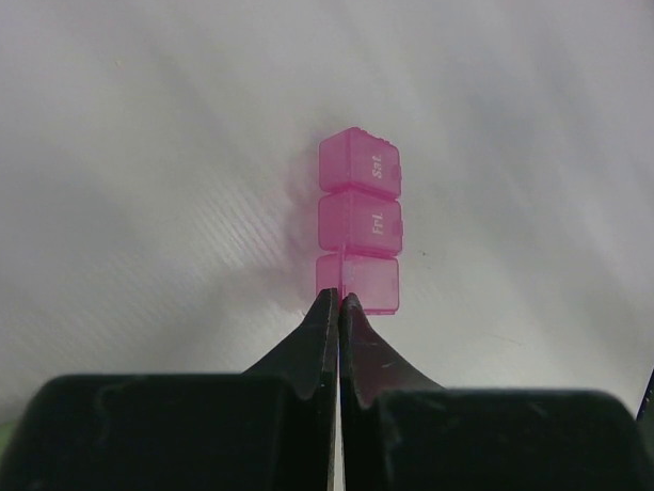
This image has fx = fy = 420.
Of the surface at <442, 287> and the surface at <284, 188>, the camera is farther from the surface at <442, 287>.
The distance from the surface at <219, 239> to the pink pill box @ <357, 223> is 6.2 cm.
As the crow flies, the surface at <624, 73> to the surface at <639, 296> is 23.0 cm.
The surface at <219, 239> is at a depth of 18.6 cm.
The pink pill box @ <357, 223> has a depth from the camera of 18.6 cm.
